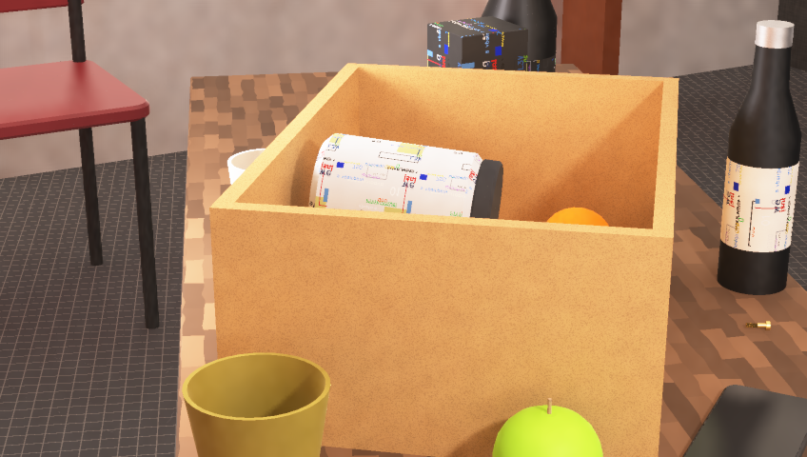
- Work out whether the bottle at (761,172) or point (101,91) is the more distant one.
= point (101,91)
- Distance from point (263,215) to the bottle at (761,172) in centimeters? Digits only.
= 47.1
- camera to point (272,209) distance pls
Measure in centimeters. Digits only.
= 91.0
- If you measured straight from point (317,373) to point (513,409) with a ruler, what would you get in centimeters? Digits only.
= 13.8
